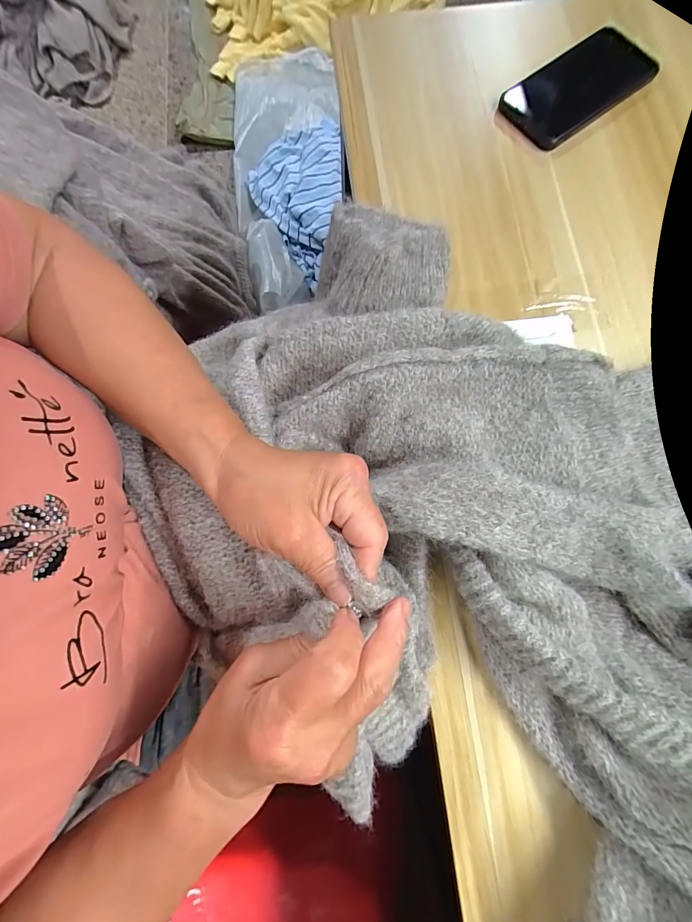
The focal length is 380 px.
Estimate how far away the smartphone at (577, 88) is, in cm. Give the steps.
Opposite edges: (515, 129), (637, 45)
True size across the view ≈ 15.2 cm
Size in pixels = √((637 - 515)² + (129 - 45)²) = 148 px
Depth = focal length × true size / size in pixels = 380 × 15.2 / 148 = 39.0 cm
